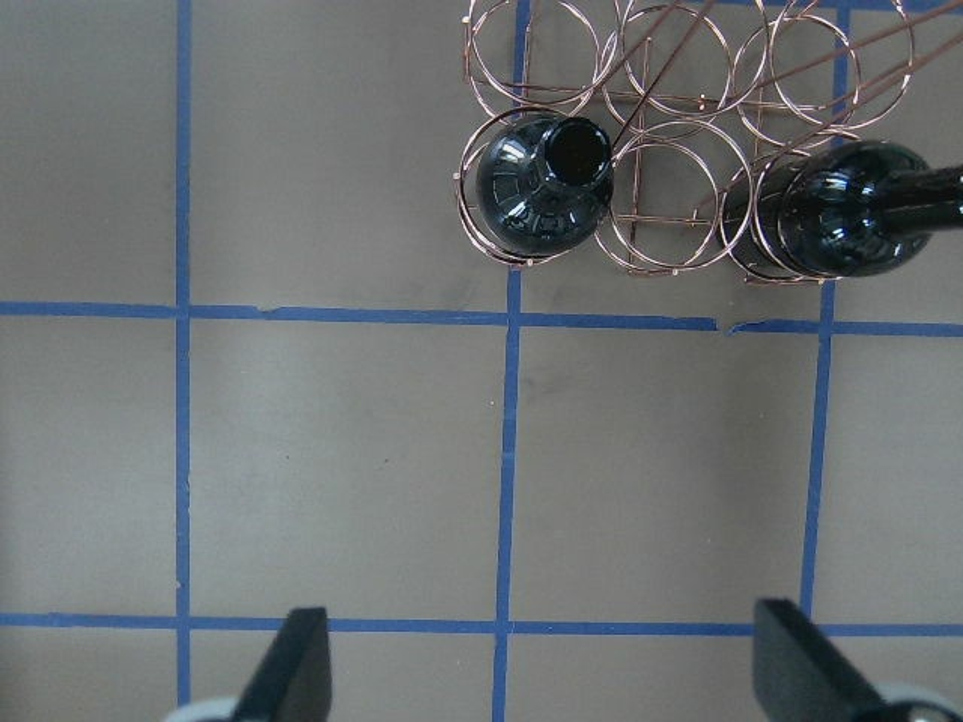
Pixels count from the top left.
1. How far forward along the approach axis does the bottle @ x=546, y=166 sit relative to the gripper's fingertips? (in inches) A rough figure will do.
4 inches.
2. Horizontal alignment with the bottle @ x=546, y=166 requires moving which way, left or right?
Right.
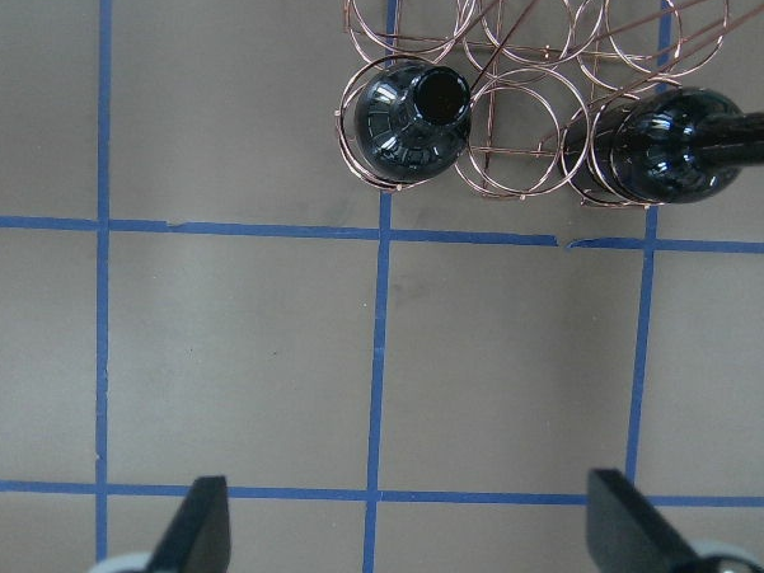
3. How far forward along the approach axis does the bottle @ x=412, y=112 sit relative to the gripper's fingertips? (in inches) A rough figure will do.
5 inches.
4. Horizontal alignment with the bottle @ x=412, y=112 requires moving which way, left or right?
Right.
